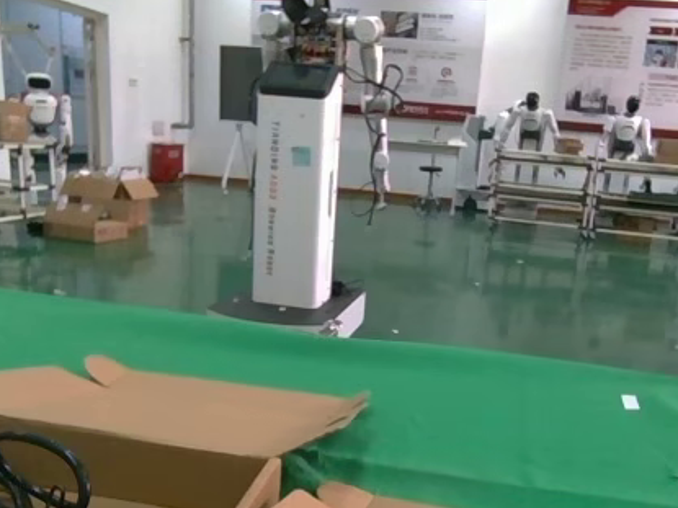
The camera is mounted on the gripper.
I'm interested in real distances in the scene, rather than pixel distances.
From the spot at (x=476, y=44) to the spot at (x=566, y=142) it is 4.5 ft.
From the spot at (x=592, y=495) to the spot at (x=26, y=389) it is 1.6 ft.
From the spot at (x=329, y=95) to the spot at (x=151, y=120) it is 16.7 ft.
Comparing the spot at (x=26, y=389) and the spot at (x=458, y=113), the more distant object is the spot at (x=458, y=113).
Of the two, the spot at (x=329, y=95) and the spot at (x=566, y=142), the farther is the spot at (x=566, y=142).
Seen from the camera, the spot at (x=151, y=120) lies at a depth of 23.3 ft.
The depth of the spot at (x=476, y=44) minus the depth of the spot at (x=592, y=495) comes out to 20.1 ft.
